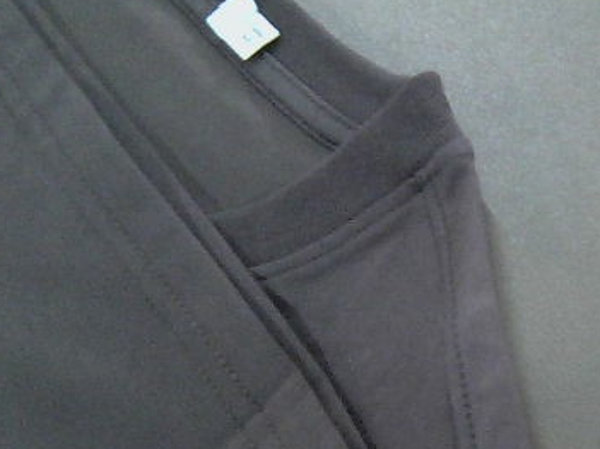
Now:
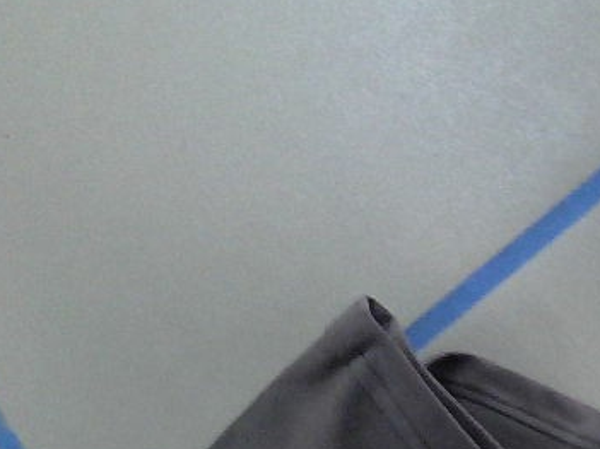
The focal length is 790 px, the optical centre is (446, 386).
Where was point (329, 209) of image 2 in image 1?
out of view
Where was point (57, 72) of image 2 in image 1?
out of view
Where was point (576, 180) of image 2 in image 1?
out of view
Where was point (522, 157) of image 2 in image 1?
out of view
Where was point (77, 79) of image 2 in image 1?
out of view
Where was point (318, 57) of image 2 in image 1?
out of view
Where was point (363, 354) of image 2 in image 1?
out of view
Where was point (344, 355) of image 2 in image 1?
out of view
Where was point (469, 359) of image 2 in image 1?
out of view
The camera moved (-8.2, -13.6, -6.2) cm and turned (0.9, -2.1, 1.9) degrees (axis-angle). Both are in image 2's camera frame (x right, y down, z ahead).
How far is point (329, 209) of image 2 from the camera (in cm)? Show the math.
Same point in image 1: out of view, so can't triangulate
Depth by eye ≈ 30.9 cm
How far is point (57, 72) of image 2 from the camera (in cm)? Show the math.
Same point in image 1: out of view, so can't triangulate
Depth by eye ≈ 34.4 cm
